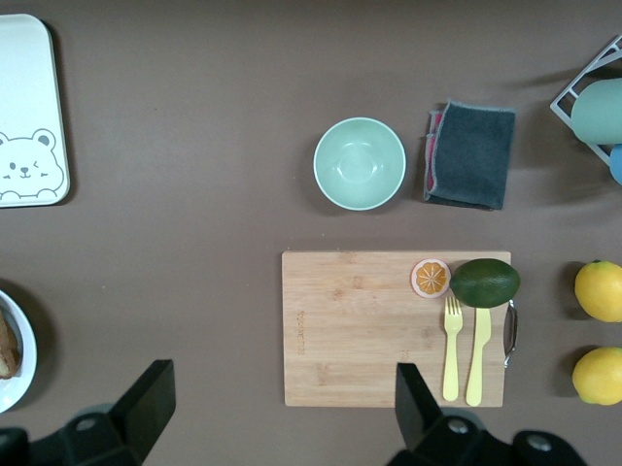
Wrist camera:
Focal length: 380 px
**Work out how far the cutting board at 389,329 is from the camera's viewpoint. (in inches) Use a full sentence.**
The cutting board at 389,329 has a depth from the camera of 21.7 inches.

**How far do I need to slide sideways to line up with the cutting board at 389,329, in inches? Use a full sentence.**
Laterally, the cutting board at 389,329 lies away from the gripper tips by 5.0 inches to the right.

